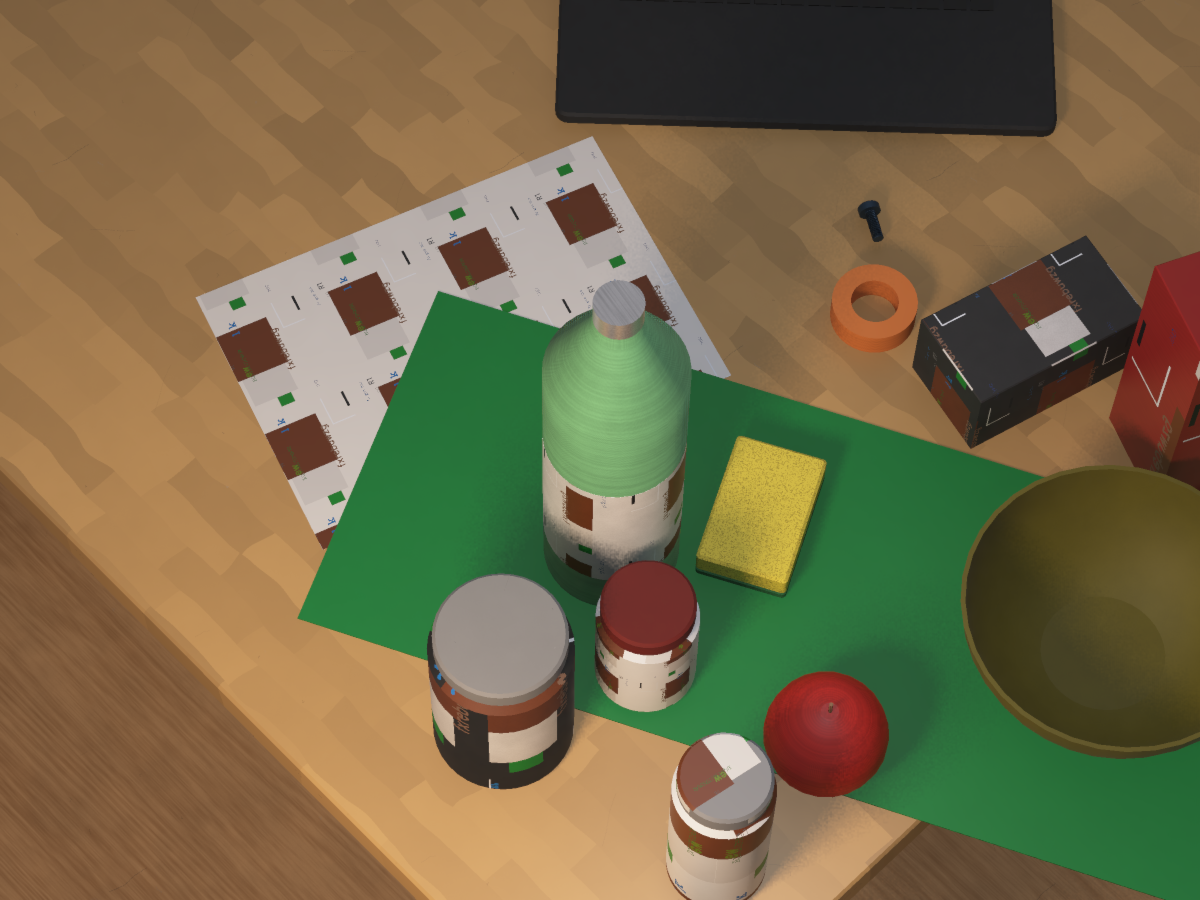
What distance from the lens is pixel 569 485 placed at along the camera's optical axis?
6.720ft

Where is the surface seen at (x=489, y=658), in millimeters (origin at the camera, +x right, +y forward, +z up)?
(-65, 2007, -123)

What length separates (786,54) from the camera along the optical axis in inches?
93.17

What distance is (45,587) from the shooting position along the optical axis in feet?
9.702

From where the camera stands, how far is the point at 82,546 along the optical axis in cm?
219.6

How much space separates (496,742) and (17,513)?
1053mm

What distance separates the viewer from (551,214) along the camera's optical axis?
2317 mm

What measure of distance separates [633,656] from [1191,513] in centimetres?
37.3

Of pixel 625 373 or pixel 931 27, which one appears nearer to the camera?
pixel 625 373

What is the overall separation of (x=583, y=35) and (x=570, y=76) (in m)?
0.036

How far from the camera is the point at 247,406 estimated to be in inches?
88.39

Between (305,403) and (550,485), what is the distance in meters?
0.240

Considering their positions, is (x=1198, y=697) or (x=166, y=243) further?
(x=166, y=243)

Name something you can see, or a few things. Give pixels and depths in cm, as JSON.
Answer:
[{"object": "jar", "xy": [720, 818], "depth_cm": 195.9}]

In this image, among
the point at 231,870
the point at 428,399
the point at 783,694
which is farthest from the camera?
the point at 231,870

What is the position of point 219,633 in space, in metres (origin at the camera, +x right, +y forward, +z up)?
(-0.243, 2.168, -0.117)

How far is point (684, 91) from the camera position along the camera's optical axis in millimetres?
2351

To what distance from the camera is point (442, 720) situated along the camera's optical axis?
2063 mm
